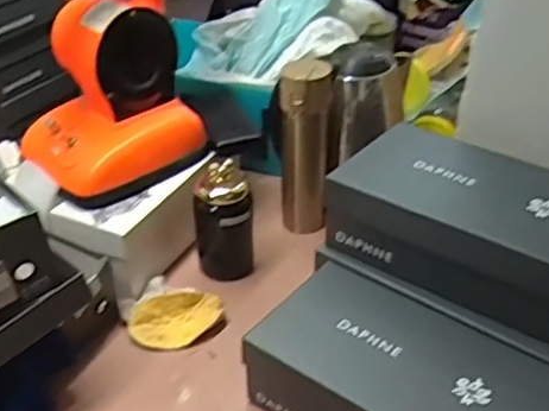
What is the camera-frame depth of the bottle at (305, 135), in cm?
92.4
